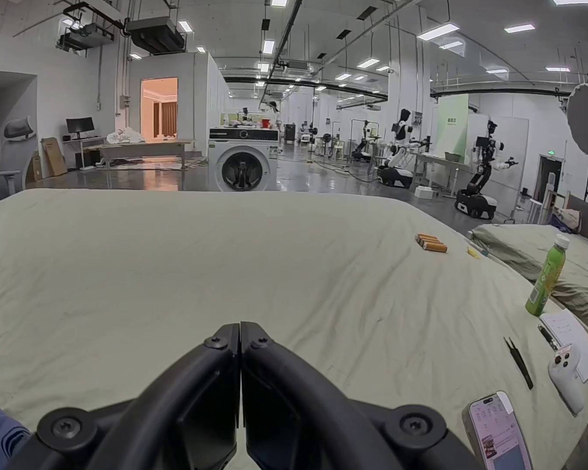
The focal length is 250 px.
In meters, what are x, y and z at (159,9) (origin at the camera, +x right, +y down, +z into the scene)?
(-3.775, -7.035, 4.628)

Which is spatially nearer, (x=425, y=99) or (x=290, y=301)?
(x=290, y=301)

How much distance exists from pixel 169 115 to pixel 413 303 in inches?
298.16

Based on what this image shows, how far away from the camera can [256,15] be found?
6109mm

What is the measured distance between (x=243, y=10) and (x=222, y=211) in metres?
8.910

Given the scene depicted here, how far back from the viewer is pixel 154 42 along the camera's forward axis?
13.056 feet

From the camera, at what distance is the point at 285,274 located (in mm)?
467

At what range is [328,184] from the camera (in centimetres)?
428.9

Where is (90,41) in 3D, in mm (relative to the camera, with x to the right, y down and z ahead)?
(-4569, -4631, 3161)

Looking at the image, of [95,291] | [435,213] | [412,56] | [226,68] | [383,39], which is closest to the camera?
[95,291]

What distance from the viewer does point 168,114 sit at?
591.9 centimetres

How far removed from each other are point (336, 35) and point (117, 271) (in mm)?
9741

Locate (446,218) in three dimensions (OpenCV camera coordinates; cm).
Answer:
(211.8, -19.4, 305.8)

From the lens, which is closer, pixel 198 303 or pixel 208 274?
pixel 198 303

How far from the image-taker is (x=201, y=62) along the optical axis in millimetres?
5163

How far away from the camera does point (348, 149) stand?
7.464 meters

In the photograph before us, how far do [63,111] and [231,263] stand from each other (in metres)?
6.410

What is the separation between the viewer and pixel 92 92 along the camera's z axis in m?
4.143

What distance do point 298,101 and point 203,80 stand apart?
3010 mm

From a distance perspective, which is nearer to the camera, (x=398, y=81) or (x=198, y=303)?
(x=198, y=303)

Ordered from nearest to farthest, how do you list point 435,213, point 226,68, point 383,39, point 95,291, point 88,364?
point 88,364
point 95,291
point 435,213
point 383,39
point 226,68

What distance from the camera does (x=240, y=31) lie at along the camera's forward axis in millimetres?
6458

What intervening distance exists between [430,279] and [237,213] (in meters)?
0.564
